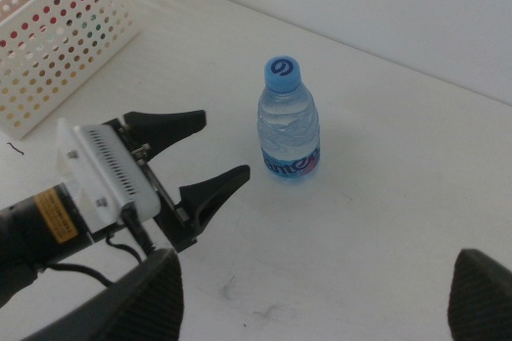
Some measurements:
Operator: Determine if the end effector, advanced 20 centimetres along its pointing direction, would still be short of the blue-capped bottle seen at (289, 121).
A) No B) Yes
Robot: B) Yes
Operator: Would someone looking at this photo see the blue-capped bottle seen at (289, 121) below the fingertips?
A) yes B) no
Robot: B) no
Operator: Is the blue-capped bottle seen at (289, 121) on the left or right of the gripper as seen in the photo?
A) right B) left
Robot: B) left
